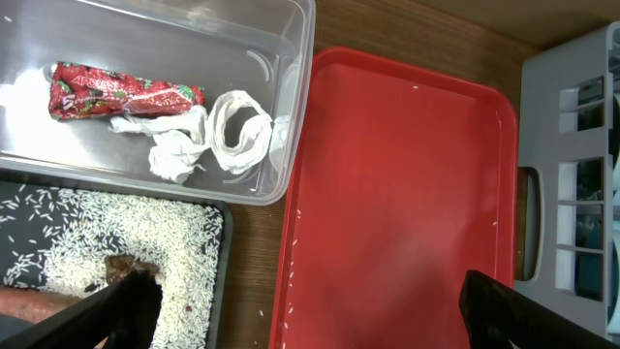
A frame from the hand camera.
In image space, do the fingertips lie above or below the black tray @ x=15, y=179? Below.
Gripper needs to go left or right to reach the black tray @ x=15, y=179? Left.
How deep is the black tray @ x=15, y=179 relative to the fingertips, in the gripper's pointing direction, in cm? 17.4 cm.
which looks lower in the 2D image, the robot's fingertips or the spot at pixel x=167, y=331 The spot at pixel x=167, y=331.
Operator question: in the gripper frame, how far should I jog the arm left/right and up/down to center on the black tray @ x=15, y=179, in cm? 26.0 cm left, then 5.2 cm down.
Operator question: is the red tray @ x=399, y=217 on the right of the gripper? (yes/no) Yes.
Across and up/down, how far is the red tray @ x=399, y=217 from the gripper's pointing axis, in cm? 10.6 cm right, then 13.7 cm down.
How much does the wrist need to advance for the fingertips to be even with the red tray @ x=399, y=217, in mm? 242 mm.
